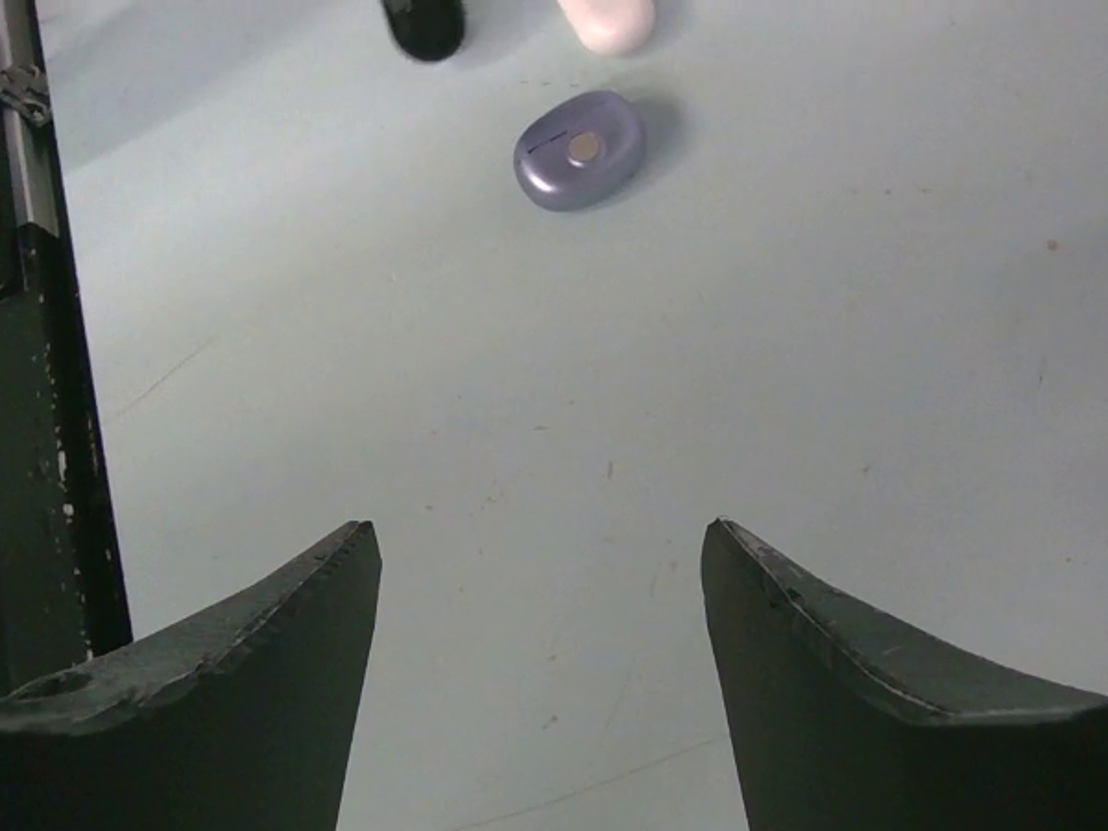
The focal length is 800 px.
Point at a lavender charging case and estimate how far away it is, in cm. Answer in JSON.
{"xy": [582, 146], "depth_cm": 36.2}
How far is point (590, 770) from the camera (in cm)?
32.4
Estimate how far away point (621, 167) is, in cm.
36.4
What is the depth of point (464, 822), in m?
0.329
